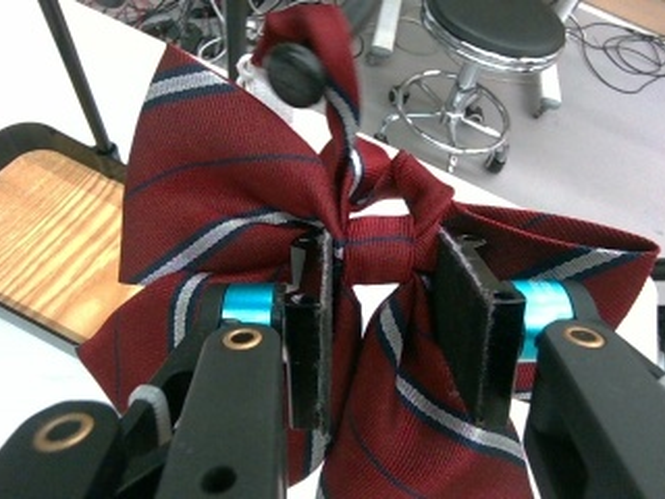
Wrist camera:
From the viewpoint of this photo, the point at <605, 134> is 1.50m away.
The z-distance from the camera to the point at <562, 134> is 1.45m.
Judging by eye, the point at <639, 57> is 1.83m from the camera.
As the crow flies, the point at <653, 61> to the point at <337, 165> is 2.31m.
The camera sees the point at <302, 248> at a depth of 0.09m.
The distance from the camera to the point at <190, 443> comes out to 0.05m.
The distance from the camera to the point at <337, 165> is 0.10m.
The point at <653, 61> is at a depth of 1.84m.
